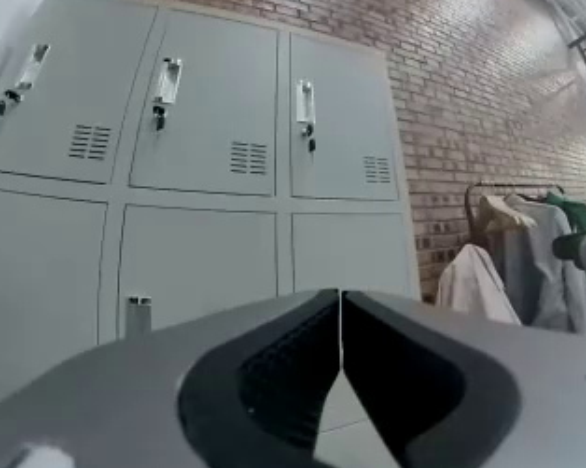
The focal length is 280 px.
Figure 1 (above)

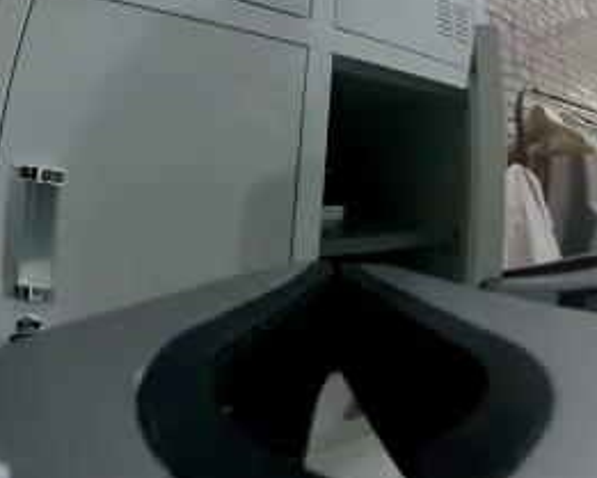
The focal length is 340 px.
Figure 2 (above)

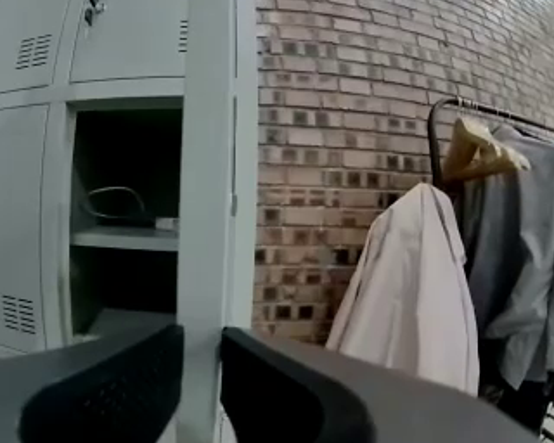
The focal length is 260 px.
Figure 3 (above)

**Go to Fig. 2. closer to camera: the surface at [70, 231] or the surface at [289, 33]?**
surface at [70, 231]

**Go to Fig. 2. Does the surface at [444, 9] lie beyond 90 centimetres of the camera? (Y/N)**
N.

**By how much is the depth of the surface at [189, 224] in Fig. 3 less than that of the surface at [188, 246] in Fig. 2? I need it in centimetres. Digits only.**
20.5

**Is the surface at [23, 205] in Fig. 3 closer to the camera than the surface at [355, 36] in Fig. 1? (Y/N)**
Y.

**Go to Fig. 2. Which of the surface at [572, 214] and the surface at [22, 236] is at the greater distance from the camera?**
surface at [572, 214]

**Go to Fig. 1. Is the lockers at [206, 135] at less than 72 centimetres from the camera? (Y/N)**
Y.

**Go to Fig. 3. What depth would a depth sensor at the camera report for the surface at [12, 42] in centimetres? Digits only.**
24.3

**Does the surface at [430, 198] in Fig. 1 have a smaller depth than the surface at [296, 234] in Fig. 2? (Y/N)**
N.

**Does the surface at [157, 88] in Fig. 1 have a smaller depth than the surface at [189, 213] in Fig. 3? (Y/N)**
N.

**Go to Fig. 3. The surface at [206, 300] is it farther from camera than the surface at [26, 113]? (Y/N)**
N.

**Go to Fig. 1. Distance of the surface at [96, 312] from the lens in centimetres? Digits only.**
39.3

